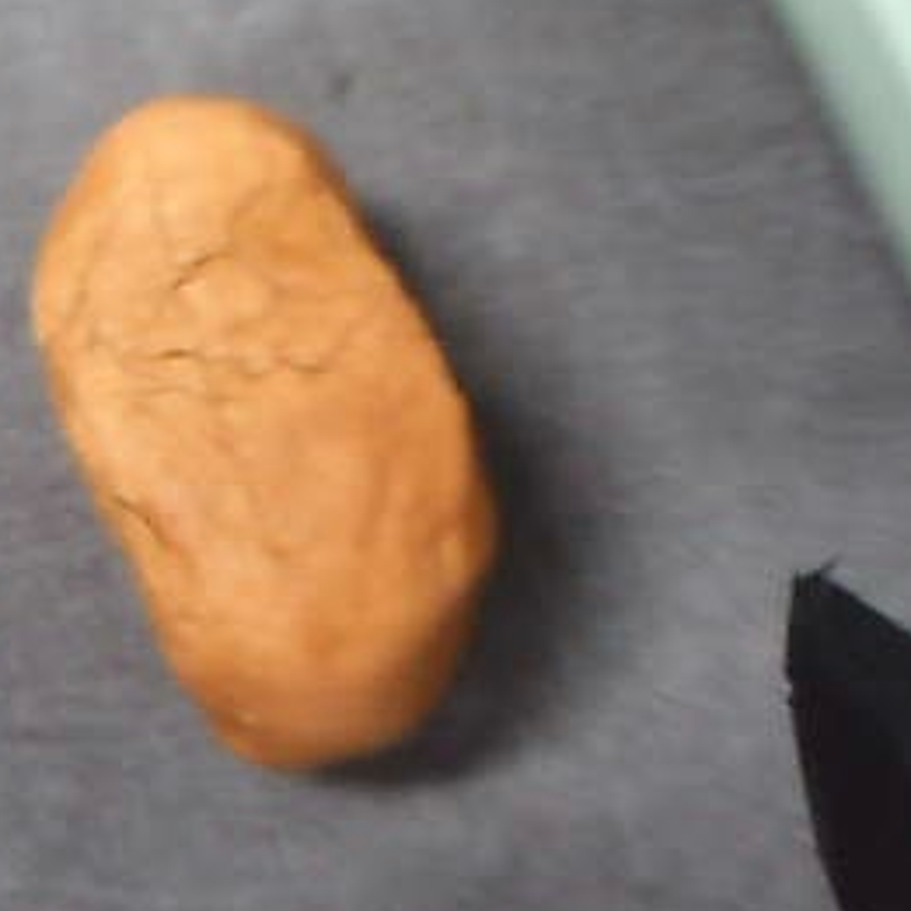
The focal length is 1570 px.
- Nudging the potato so it sits further from the image's vertical centre line means moving it which way, right or left?
- left
- Does a rightward nudge carry the potato toward the centre or away from the centre of the image?
- toward the centre
